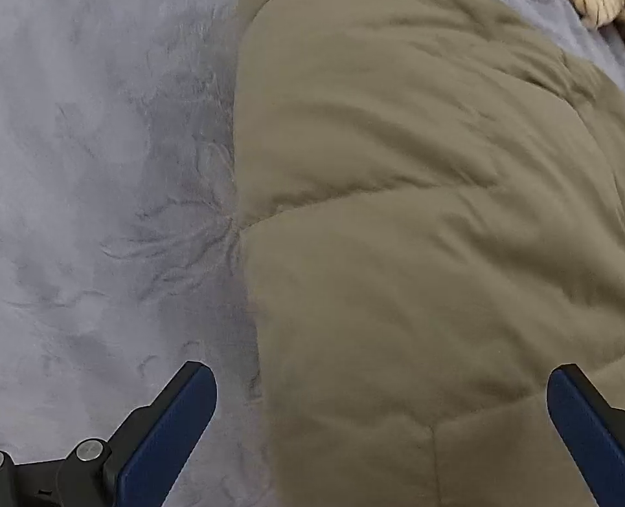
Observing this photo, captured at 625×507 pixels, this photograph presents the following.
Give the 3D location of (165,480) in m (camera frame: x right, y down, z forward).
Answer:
(-0.036, 0.052, 0.079)

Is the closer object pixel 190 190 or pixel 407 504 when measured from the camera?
pixel 407 504

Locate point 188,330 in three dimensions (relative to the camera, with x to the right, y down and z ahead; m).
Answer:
(-0.065, 0.039, 0.199)

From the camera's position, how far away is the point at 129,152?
18.7 centimetres

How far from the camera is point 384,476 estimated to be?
0.114 m

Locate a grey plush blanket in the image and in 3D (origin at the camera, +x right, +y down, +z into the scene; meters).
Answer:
(39, 146), at (-0.153, -0.057, 0.179)

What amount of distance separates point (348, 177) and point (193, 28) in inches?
6.32

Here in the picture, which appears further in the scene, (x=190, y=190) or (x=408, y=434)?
(x=190, y=190)

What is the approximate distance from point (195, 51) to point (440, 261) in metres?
0.181

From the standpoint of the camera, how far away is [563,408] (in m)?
0.086

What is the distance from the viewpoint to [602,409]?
7.0 centimetres

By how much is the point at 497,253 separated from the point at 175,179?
15.0cm

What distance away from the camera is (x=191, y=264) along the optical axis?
0.650ft

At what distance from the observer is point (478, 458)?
112 mm

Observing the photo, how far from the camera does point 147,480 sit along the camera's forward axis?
7.1cm

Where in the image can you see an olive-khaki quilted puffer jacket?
(441,223)

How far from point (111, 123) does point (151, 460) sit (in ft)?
0.569

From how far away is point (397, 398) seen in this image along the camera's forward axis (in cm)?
11.5
